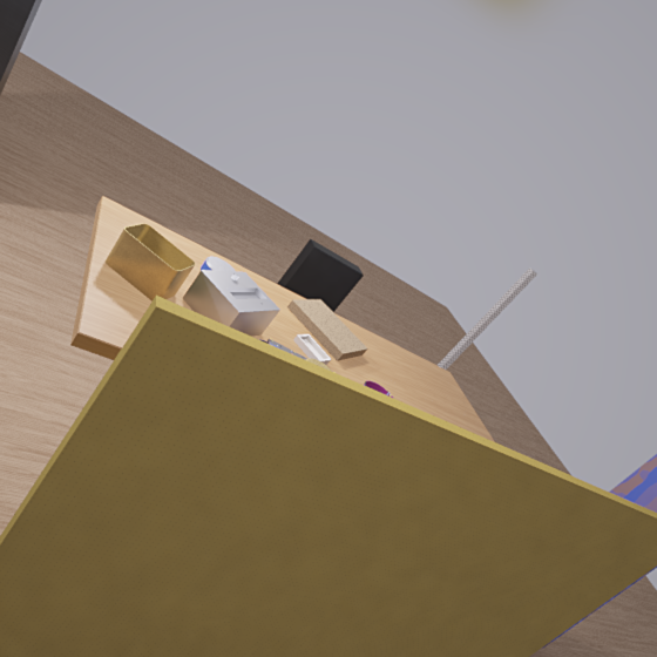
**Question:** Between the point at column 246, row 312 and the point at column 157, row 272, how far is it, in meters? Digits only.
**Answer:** 0.186

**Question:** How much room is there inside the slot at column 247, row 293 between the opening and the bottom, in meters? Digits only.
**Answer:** 0.011

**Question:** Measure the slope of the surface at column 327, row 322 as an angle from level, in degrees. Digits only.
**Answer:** 0

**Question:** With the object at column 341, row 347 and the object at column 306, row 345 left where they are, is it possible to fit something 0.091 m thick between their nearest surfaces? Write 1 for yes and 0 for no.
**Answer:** 0

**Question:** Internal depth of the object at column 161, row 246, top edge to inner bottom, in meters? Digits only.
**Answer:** 0.080

